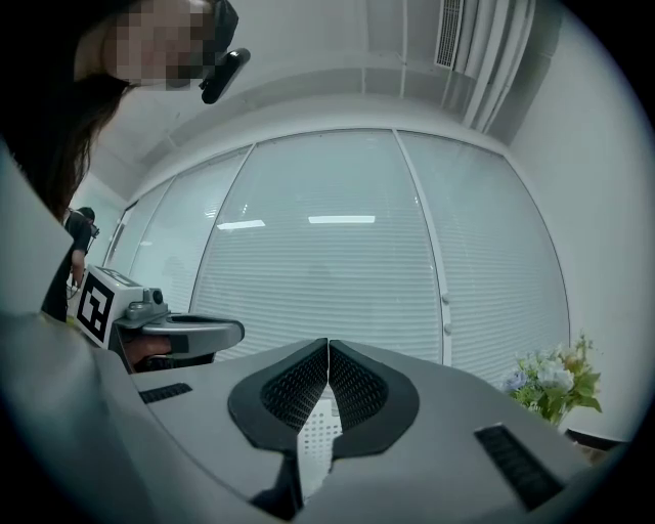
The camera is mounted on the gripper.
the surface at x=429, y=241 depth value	0.558 metres
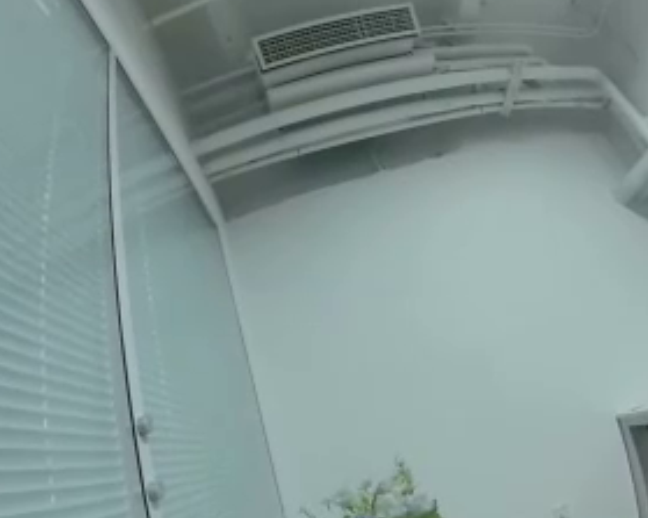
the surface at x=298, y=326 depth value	1.806 metres
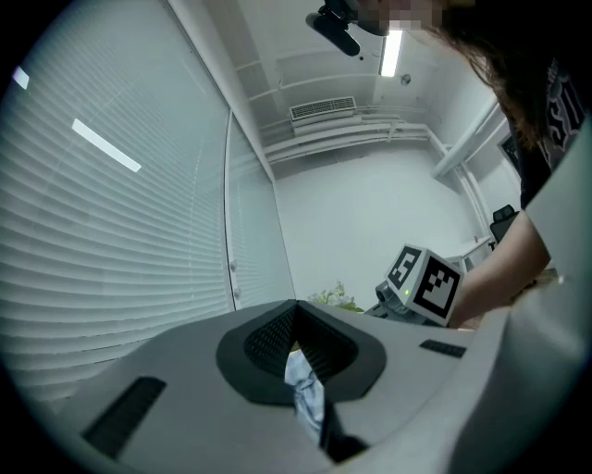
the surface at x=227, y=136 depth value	0.694 metres
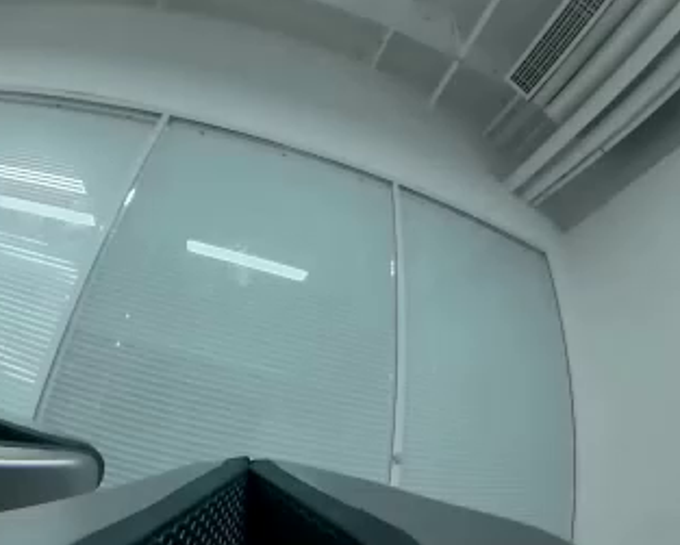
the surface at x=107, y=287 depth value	0.791 metres
